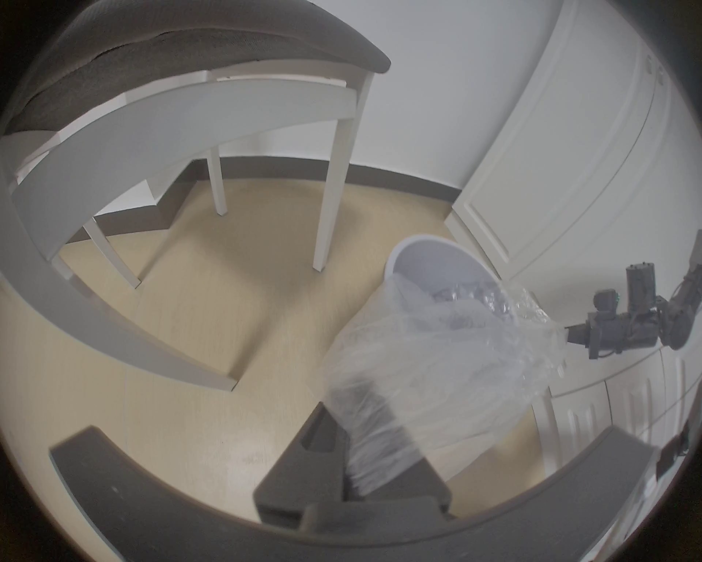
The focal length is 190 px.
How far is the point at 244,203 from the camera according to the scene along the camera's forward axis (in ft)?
1.836

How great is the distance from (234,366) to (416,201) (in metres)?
0.953

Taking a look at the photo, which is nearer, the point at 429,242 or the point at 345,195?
the point at 429,242

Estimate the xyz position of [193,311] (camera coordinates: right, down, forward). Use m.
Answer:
(-0.342, 0.066, 0.338)

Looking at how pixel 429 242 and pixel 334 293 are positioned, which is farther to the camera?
pixel 334 293

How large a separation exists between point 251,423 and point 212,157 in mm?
598

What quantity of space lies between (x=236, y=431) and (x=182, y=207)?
675 millimetres

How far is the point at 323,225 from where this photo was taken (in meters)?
0.369

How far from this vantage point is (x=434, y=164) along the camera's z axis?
0.758 metres

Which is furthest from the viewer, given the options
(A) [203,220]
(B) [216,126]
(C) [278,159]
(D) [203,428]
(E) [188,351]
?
(C) [278,159]

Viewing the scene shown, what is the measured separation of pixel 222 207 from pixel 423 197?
91.3cm

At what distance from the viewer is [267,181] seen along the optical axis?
65.8 cm

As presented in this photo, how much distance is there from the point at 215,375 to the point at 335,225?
1.698 ft

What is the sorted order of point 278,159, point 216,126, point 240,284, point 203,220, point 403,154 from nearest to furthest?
point 216,126, point 240,284, point 203,220, point 278,159, point 403,154

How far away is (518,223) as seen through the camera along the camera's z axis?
0.464m

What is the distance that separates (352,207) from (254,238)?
0.370 metres

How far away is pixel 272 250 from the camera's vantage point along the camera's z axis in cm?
48.1

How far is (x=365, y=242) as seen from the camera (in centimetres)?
58.8

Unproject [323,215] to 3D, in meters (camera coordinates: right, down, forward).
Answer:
(-0.051, -0.127, 0.352)

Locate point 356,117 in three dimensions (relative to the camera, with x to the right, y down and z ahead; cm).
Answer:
(0.9, -22.4, 20.9)

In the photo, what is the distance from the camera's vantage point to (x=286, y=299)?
41.5 cm

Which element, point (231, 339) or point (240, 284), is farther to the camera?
point (240, 284)

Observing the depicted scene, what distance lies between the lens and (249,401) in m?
0.283
